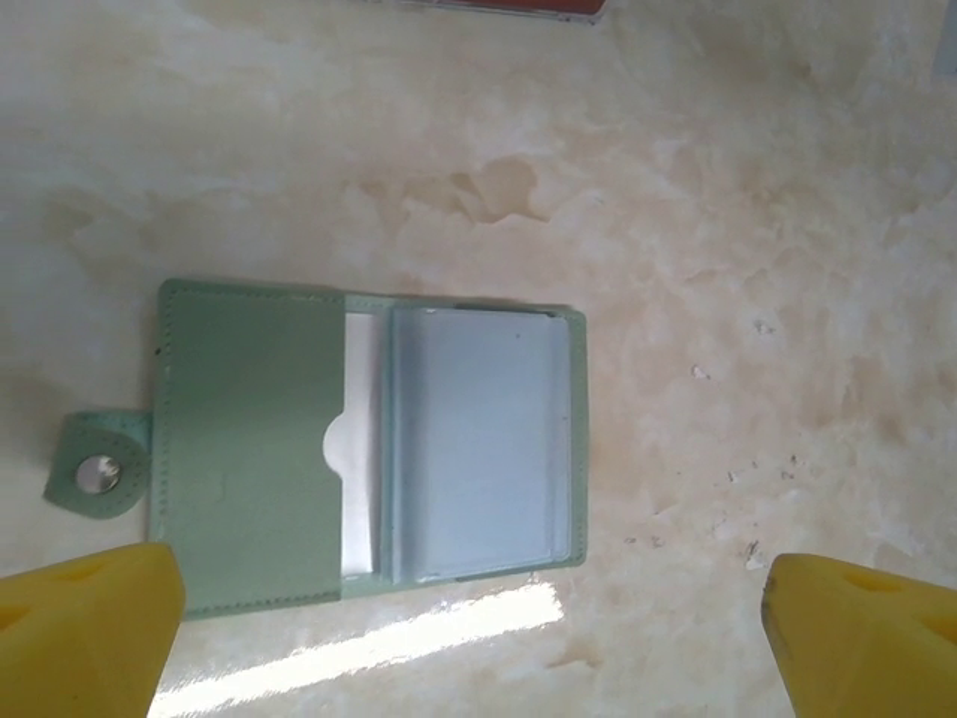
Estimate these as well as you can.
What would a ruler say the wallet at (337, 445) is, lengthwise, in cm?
It's 18 cm long.
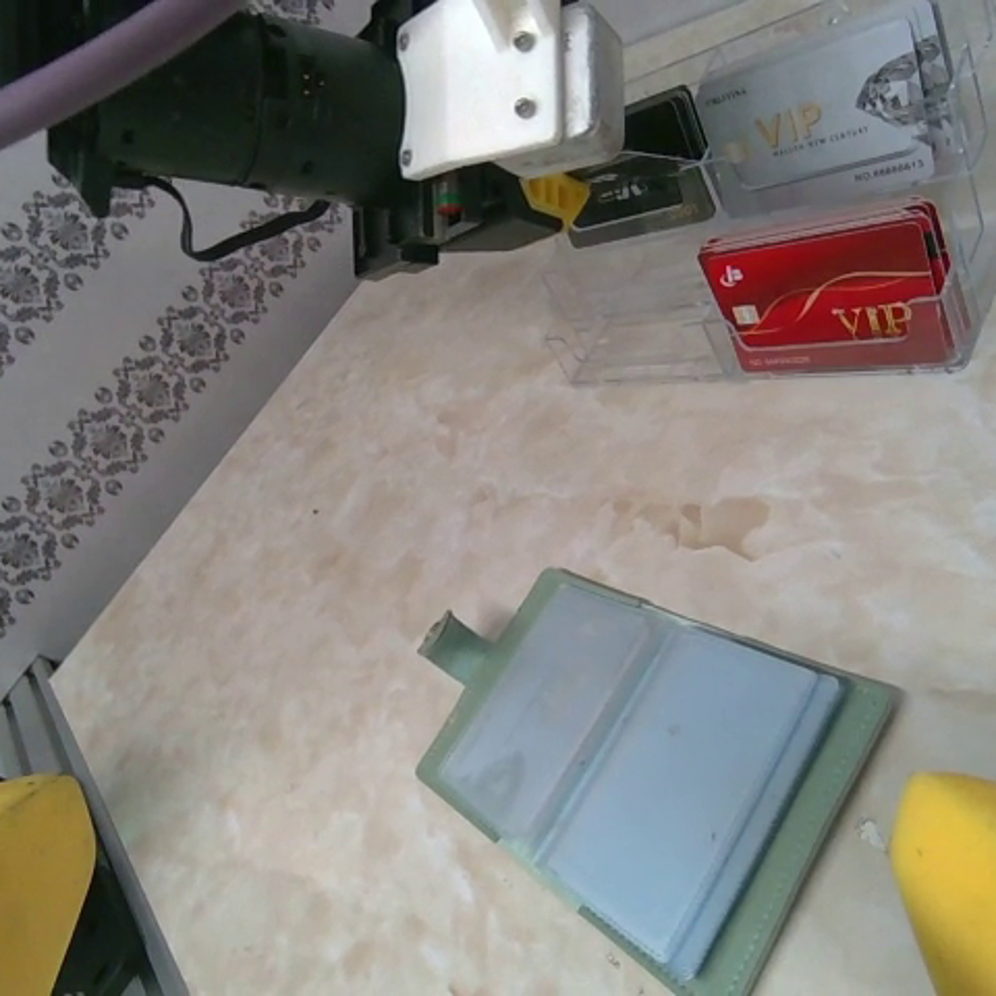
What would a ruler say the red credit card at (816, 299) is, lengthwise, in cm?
It's 9 cm long.
